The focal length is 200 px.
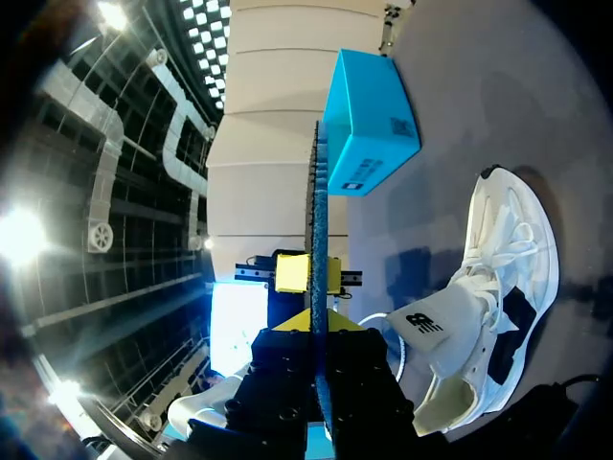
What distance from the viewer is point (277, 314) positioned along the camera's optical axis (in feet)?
0.67

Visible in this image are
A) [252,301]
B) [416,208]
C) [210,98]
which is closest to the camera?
[416,208]

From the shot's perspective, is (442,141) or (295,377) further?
(442,141)

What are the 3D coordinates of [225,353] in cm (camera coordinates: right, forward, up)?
(-86.5, 147.2, -107.2)

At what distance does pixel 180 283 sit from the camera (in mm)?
4770

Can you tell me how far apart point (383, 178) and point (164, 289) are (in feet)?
19.42

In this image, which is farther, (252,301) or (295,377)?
(252,301)

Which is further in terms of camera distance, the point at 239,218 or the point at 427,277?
the point at 239,218

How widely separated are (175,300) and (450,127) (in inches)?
254.17

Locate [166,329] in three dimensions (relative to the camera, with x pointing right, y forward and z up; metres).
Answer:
(-4.299, 3.960, -2.605)

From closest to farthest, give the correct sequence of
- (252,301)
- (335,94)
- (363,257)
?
(335,94) < (363,257) < (252,301)

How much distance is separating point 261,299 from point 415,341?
1842 millimetres

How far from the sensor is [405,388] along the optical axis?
33.1 centimetres

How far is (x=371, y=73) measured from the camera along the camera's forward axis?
33.1cm

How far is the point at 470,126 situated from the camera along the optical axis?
0.629ft

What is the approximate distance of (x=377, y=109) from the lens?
0.32 metres

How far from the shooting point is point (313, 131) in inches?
72.25

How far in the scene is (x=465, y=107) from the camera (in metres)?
0.19

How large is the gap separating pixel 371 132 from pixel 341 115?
0.37 meters

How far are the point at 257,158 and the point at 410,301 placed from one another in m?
1.71

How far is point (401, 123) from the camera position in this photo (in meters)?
0.32

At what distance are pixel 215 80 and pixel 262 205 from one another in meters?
5.03

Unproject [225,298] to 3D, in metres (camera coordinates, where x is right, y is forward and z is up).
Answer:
(-0.895, 1.697, -0.592)
